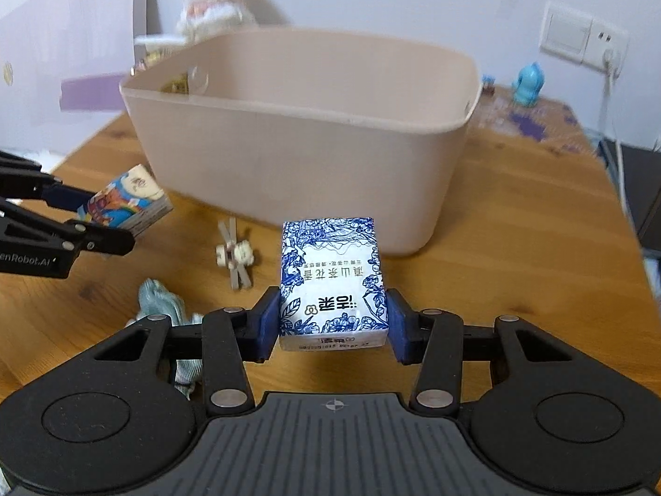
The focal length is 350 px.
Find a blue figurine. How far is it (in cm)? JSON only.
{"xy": [531, 84], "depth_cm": 46.7}
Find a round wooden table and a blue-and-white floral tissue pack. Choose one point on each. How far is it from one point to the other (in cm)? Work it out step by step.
Round wooden table: pixel (524, 225), depth ~ 29.4 cm
Blue-and-white floral tissue pack: pixel (332, 285), depth ~ 13.7 cm
Gap in the image plane ~ 17.8 cm
Depth gap = 29.4 - 13.7 = 15.7 cm
Total distance = sqrt(gap in the image plane**2 + depth gap**2) = sqrt(17.8**2 + 15.7**2) = 23.7 cm
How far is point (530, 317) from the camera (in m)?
0.22
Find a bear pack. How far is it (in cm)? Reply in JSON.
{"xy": [124, 206], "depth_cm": 21.0}
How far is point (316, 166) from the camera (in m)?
0.21
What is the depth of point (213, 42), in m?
0.36
